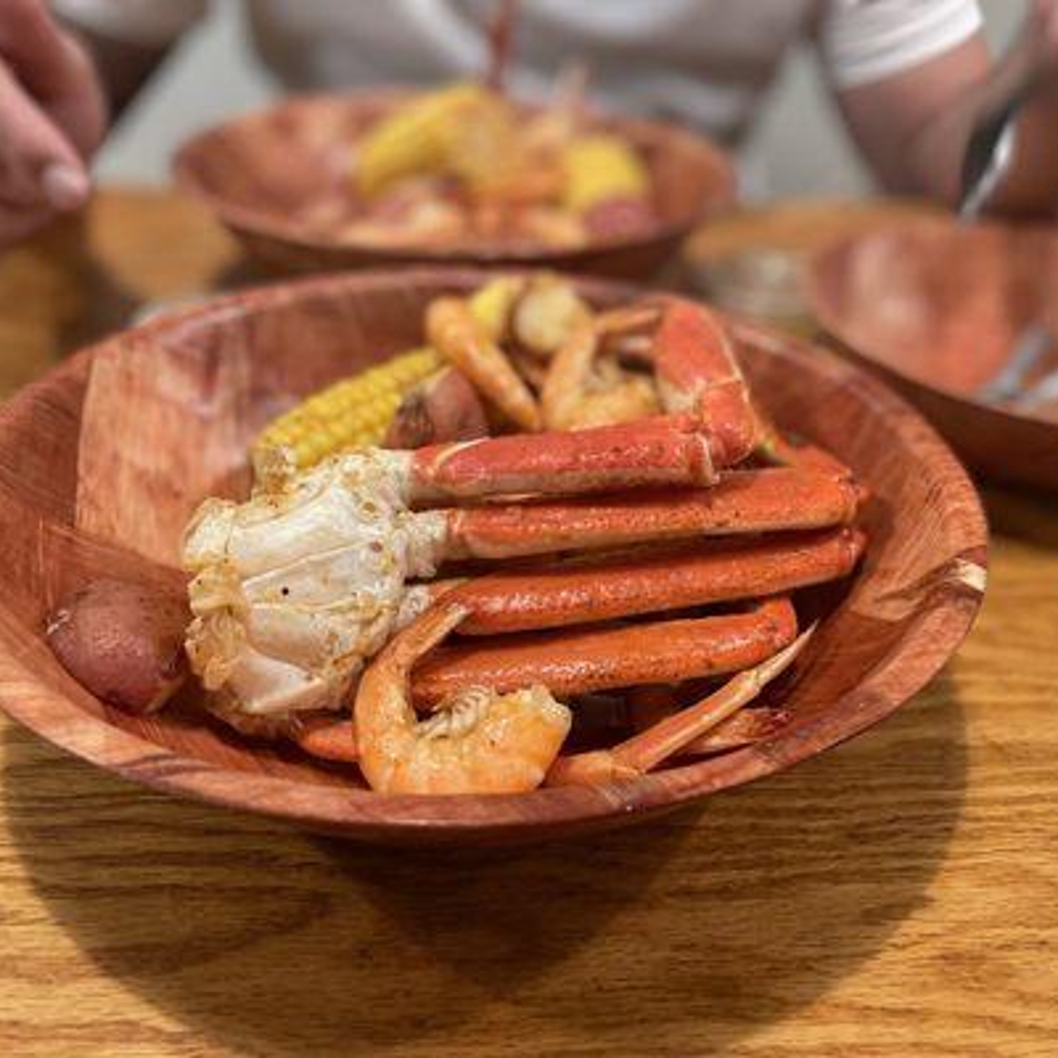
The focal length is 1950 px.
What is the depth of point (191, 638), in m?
0.548
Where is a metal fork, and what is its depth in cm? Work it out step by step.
Location: (1001, 120)
Endpoints: (964, 218), (1035, 33)
Span in the image = √((1035 − 964)² + (218 − 33)²) = 198 px
Real span ≈ 7.7 cm
Depth = focal length × real span / span in the image = 1950 × 7.7 / 198 = 75.8 cm
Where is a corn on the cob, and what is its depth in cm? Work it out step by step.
Location: (347, 411)
Endpoints: (252, 450), (440, 358)
Span in the image = √((440 − 252)² + (450 − 358)²) = 209 px
Real span ≈ 6.8 cm
Depth = focal length × real span / span in the image = 1950 × 6.8 / 209 = 63.4 cm
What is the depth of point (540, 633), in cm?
58.2
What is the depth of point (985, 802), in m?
0.610
